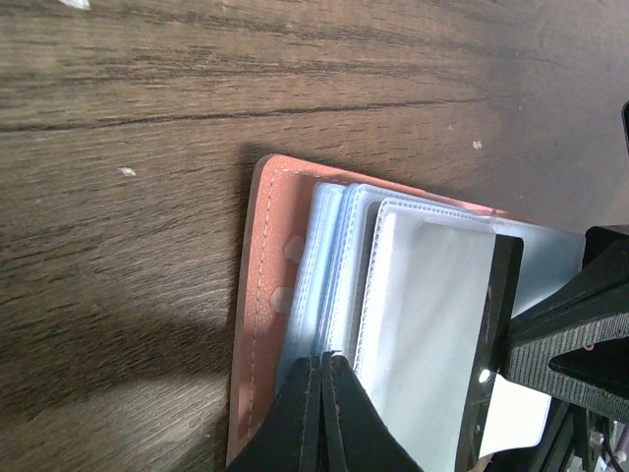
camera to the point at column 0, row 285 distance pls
60 millimetres
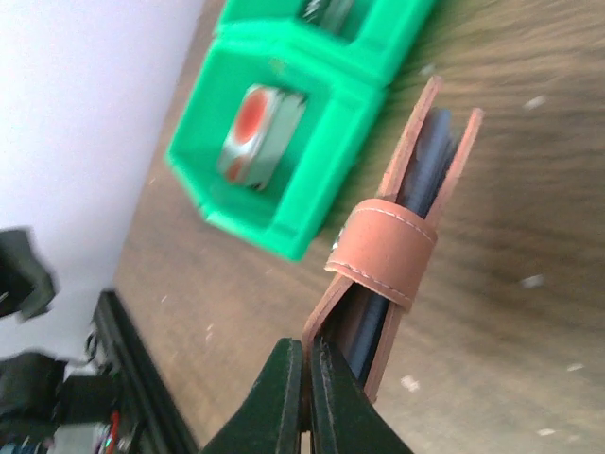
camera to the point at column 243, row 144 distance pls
328 millimetres
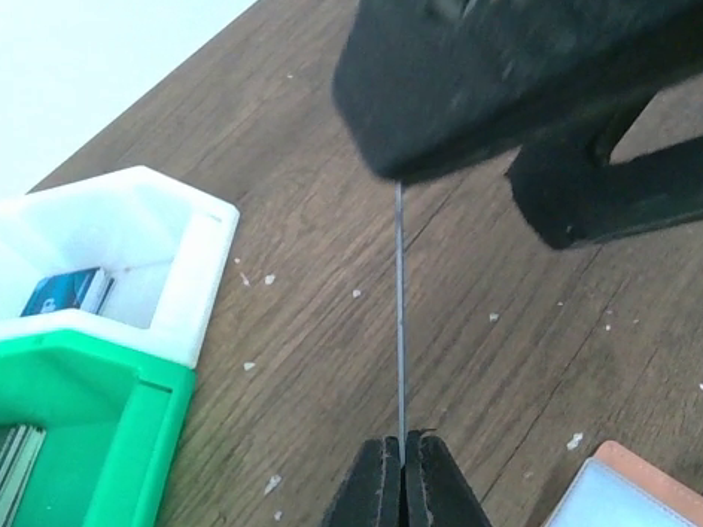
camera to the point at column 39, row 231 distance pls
419 millimetres
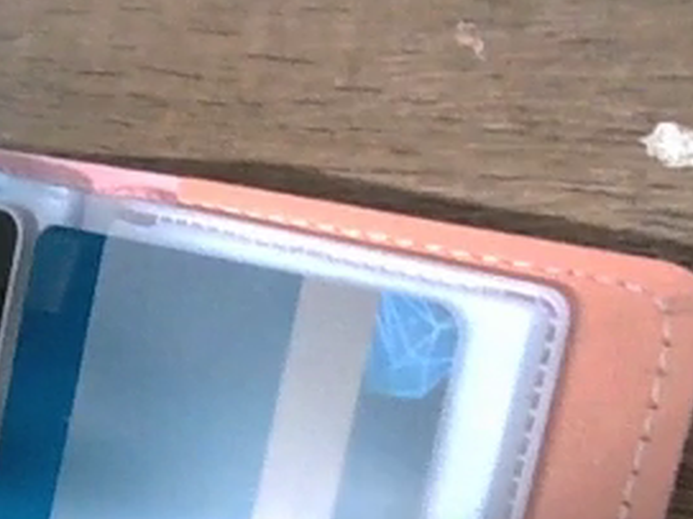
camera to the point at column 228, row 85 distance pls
121 millimetres
